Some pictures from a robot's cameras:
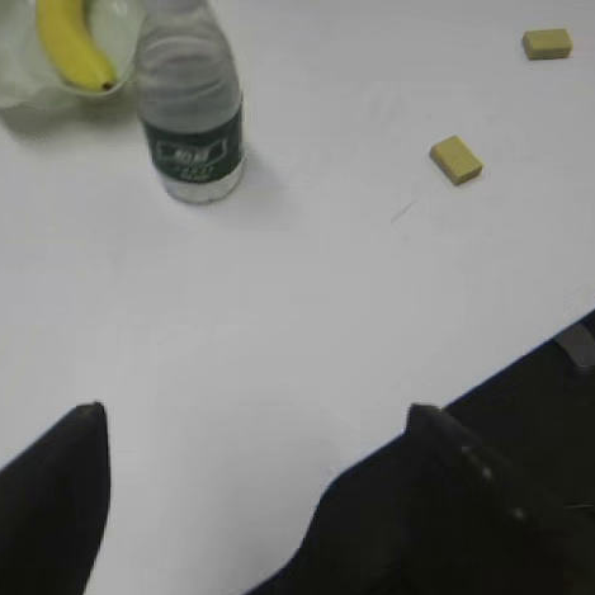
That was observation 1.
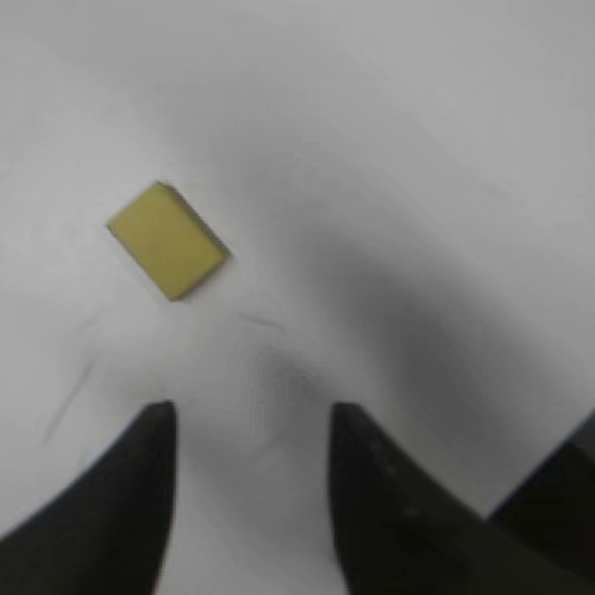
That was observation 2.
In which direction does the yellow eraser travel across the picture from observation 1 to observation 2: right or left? Left.
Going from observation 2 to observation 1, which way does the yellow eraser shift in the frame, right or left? Right.
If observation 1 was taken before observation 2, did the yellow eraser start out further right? Yes.
